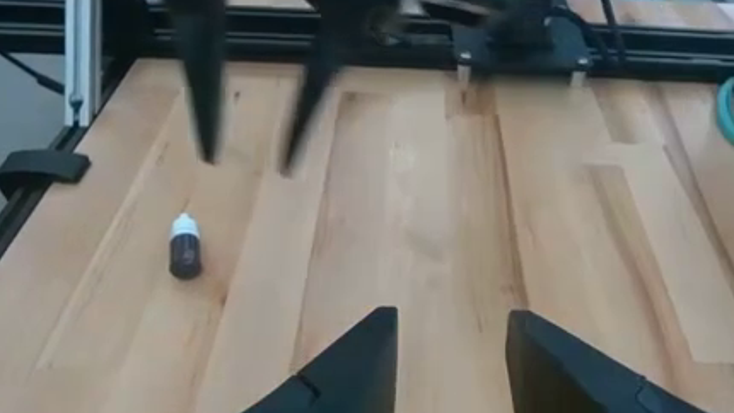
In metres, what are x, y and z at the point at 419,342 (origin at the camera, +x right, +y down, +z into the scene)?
(0.030, 0.078, 0.314)

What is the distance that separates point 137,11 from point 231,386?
0.374 m

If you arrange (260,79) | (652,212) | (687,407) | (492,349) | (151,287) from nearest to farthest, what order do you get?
(687,407)
(492,349)
(151,287)
(652,212)
(260,79)

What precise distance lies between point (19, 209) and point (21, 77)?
0.616ft

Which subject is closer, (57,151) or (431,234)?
(431,234)

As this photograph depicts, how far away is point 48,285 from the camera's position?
0.350 meters

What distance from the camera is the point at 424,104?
486 mm

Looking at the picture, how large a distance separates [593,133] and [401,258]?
21.4cm

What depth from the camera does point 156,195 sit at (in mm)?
407

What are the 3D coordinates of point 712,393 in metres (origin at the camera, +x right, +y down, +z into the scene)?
(0.192, 0.103, 0.286)

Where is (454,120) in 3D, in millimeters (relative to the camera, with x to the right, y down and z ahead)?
(75, -73, 469)

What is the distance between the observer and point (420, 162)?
42.9 centimetres

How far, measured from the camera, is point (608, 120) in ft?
1.535

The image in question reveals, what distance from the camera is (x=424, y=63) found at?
524 millimetres

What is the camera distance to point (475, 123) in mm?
465

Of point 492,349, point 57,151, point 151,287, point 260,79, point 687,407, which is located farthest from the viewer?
point 260,79

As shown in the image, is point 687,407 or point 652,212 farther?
point 652,212

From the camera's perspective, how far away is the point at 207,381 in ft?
0.987

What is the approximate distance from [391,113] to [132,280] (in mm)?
242

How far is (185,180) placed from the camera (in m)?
0.418

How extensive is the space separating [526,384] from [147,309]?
294mm

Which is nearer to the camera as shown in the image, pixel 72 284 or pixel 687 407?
pixel 687 407

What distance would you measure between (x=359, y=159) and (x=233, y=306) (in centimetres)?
15.5
